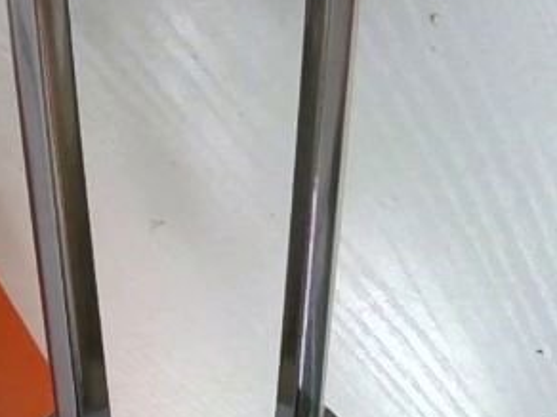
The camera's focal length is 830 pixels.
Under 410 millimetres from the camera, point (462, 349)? Yes.
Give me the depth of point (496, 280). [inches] 9.6 inches.
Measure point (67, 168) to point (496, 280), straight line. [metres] 0.165 metres.
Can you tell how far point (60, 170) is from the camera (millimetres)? 107 millimetres.
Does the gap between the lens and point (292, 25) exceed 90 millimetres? Yes.
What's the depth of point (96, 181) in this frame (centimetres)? 20.9 centimetres.
